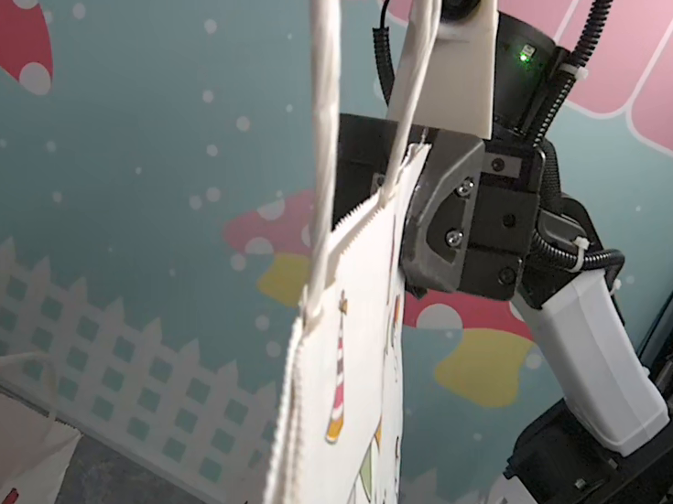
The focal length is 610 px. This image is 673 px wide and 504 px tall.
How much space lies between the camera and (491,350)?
2.545 feet

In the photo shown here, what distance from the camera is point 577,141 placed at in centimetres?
70.5

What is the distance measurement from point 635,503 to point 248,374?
1.613 feet

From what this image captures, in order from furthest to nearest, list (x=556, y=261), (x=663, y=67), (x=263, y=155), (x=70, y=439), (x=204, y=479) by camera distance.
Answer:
(x=204, y=479) → (x=263, y=155) → (x=663, y=67) → (x=70, y=439) → (x=556, y=261)

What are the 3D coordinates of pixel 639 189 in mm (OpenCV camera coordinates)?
(336, -67, 710)

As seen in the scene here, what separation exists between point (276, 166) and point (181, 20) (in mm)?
207

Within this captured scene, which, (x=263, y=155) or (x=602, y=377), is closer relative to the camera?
(x=602, y=377)

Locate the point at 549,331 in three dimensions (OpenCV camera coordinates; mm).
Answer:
(137, 47, 414)

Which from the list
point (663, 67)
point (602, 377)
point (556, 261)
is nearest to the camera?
point (556, 261)

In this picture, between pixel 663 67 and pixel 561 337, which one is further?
pixel 663 67

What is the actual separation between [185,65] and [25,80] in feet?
0.745

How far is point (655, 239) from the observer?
0.721 m

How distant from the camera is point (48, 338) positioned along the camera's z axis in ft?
2.833

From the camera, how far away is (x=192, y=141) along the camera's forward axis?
2.549 ft

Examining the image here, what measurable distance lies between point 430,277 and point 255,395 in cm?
64.7

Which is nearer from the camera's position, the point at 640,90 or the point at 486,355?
the point at 640,90

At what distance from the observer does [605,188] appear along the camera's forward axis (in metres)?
0.714

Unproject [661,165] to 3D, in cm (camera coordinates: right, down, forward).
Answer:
(35.6, -9.2, 70.2)

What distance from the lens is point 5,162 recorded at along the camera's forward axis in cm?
81.1

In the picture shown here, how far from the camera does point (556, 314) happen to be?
0.406m

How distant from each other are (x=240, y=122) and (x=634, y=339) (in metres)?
0.531

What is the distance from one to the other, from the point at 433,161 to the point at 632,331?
591 mm

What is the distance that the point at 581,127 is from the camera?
0.701 metres
